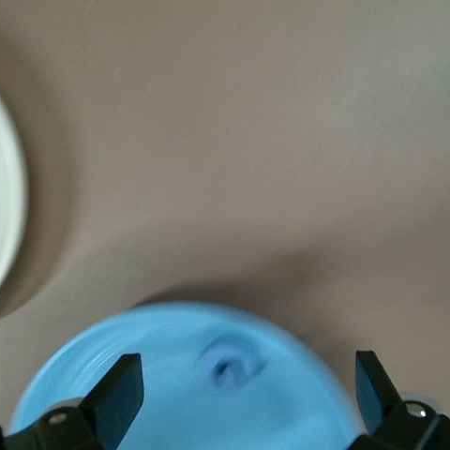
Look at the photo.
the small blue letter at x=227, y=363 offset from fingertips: Left: 0.015m, down: 0.025m, forward: 0.044m
